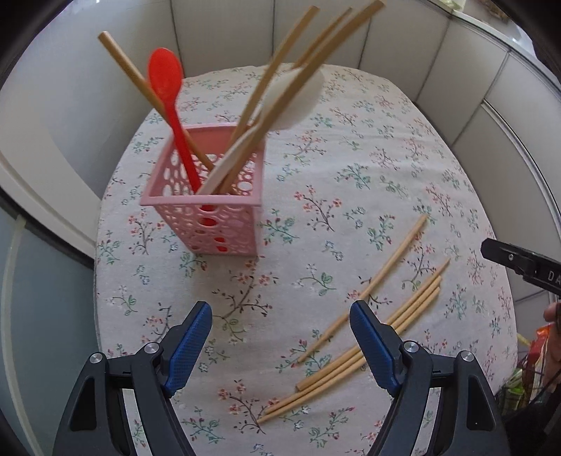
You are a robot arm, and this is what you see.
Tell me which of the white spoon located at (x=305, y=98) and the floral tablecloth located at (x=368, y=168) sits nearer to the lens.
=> The white spoon
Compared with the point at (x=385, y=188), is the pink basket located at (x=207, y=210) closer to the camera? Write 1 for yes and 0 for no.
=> 1
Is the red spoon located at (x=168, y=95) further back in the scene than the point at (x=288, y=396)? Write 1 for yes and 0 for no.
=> 0
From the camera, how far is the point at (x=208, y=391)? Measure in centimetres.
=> 15.7 centimetres
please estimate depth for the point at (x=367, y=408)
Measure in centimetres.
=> 15.7 centimetres
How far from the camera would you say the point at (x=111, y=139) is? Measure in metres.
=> 0.336 metres
